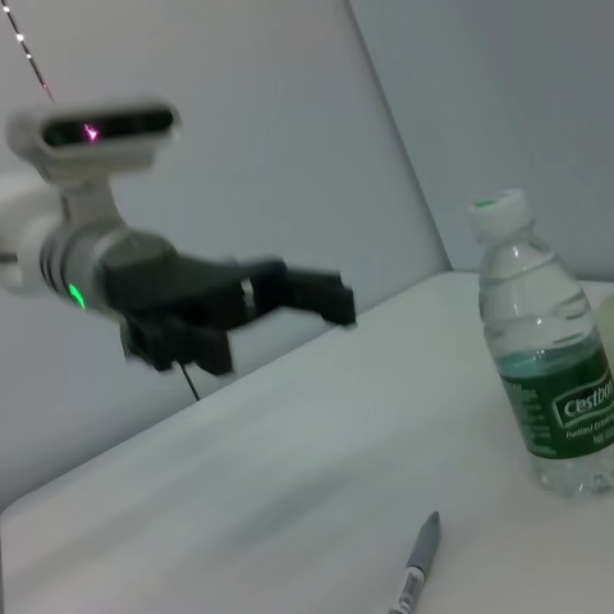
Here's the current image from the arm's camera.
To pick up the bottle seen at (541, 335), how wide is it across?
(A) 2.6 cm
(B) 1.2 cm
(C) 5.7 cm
(C)
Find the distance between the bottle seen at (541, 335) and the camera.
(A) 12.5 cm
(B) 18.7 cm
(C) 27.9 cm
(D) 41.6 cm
(D)
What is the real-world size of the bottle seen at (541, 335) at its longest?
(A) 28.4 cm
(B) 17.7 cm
(B)
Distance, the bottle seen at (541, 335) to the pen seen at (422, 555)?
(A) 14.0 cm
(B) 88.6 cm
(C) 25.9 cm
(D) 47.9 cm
(A)
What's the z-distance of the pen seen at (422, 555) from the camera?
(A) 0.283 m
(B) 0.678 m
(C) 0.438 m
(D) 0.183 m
(C)
